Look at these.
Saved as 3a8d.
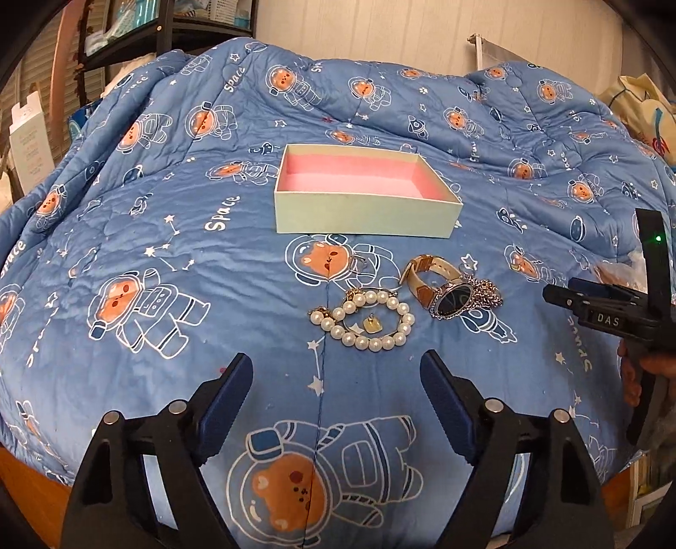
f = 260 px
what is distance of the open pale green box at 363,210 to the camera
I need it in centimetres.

The depth is 25.1 cm.

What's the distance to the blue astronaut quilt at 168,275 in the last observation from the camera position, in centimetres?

Roughly 20.0 cm.

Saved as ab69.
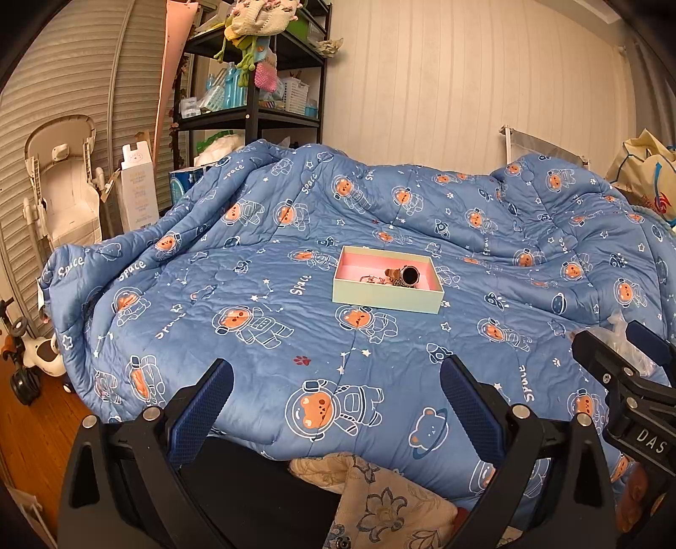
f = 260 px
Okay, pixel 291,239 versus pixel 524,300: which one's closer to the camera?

Pixel 524,300 is the nearer one.

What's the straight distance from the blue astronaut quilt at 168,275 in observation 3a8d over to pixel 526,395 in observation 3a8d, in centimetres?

I'd say 32.0 cm.

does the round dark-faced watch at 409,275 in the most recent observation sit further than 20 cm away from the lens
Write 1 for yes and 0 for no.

1

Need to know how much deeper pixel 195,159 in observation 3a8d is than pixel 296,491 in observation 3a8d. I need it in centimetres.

About 27.5 cm.

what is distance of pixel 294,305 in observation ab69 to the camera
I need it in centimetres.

It's roughly 44.4 cm from the lens.

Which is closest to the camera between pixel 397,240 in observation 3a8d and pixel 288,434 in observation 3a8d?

Closer: pixel 288,434 in observation 3a8d

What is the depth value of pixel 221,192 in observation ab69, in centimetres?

62.8 cm from the camera.

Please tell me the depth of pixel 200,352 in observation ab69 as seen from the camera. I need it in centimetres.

That's 31.7 cm.

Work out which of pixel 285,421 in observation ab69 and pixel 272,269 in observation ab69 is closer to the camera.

That's pixel 285,421 in observation ab69.

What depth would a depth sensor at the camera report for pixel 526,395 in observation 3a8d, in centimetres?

Estimated at 15.0 cm.

